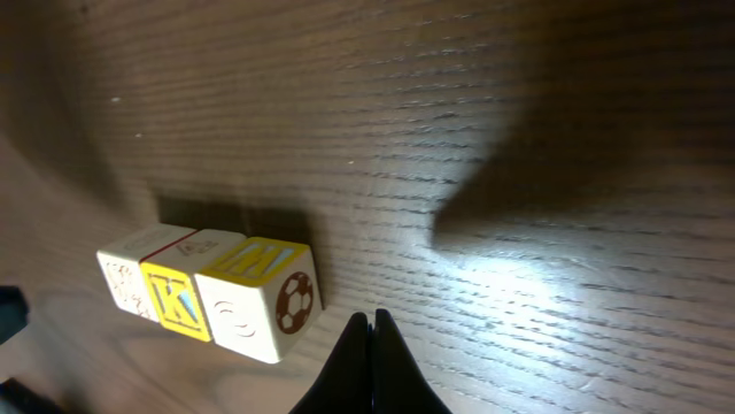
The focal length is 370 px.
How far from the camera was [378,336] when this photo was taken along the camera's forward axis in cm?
7.8

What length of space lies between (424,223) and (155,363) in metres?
0.236

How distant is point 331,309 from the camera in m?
0.144

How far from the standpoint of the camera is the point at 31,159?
0.229m

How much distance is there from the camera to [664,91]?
7.2cm

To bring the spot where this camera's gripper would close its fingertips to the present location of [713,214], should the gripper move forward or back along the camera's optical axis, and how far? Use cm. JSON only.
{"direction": "back", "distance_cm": 1.9}

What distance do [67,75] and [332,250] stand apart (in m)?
0.157

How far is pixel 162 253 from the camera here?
0.471ft

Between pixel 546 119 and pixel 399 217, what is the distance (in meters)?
0.048

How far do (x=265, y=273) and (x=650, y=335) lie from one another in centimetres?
10.7

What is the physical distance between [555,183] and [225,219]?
0.124m

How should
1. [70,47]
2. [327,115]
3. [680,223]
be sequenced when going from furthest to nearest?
[70,47] > [327,115] > [680,223]

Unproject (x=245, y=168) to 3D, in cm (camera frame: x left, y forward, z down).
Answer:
(4.4, 13.9, -1.4)

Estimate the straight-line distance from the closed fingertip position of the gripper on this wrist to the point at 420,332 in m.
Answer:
0.038

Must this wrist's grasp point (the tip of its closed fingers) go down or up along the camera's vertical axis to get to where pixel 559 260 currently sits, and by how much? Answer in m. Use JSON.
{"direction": "up", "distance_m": 0.021}

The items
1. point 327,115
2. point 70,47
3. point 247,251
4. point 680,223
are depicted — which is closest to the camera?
point 680,223

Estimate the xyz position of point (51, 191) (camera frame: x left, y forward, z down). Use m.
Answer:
(0.197, 0.232, -0.009)

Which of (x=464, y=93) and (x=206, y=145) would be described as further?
(x=206, y=145)

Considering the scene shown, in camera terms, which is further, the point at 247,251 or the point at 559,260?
the point at 247,251

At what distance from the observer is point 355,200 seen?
11.9 cm

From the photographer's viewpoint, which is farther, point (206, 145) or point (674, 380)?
point (206, 145)

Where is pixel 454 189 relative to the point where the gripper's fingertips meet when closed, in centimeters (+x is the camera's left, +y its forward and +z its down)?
(-2.5, 0.6, -3.9)

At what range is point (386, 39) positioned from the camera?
0.096 meters

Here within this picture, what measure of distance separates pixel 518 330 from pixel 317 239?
2.80 inches

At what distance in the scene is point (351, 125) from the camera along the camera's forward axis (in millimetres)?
110

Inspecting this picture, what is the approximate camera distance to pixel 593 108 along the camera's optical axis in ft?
0.260

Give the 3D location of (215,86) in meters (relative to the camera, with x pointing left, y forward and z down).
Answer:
(0.053, 0.131, -0.042)
